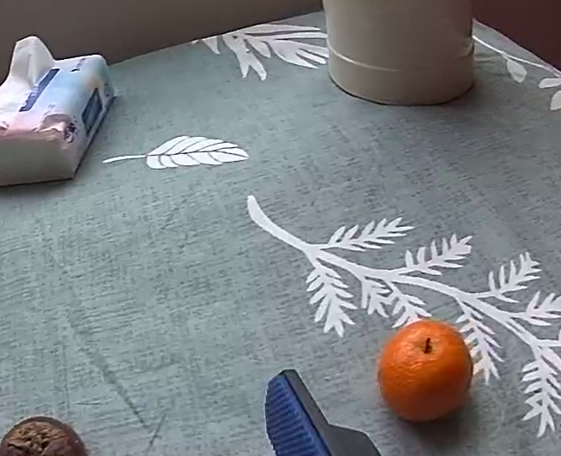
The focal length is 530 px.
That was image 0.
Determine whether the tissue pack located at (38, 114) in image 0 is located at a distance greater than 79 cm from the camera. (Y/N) N
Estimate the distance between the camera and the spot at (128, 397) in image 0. Approximately 22.5 cm
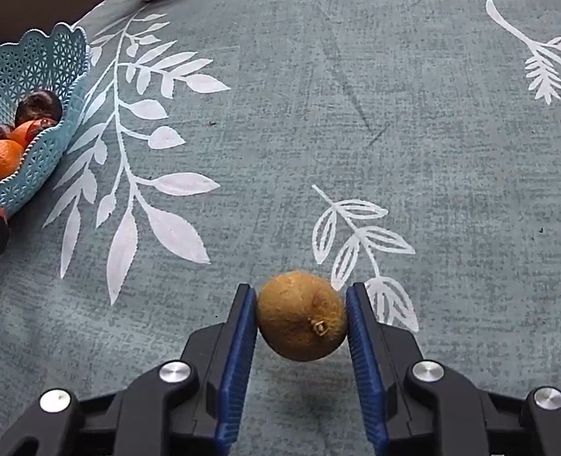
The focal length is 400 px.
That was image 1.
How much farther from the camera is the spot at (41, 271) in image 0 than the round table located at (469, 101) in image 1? 10.6 cm
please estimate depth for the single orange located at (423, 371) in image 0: Approximately 18.9 cm
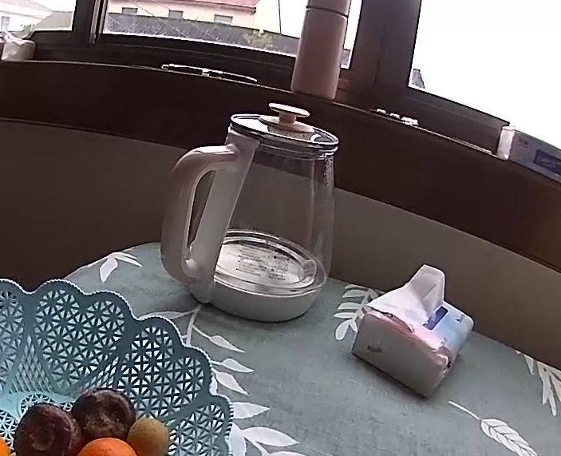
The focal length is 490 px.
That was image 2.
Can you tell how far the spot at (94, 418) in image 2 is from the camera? Approximately 25.6 cm
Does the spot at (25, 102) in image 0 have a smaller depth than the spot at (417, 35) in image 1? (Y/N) N
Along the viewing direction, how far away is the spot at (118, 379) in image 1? Approximately 14.9 cm
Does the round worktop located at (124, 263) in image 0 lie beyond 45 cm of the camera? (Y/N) N
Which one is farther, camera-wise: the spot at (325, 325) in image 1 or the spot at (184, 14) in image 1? The spot at (184, 14) in image 1
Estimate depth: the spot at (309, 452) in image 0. Approximately 9.5 cm
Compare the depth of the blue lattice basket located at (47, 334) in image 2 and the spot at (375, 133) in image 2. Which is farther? The spot at (375, 133) in image 2
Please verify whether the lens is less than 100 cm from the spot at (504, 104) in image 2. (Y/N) Y
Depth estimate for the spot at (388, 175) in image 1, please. Approximately 17.3 cm
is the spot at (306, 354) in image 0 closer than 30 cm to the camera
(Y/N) Y
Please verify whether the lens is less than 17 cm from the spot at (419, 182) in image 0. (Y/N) N
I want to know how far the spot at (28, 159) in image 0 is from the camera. Approximately 35.6 cm
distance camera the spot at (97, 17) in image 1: Approximately 40.8 cm
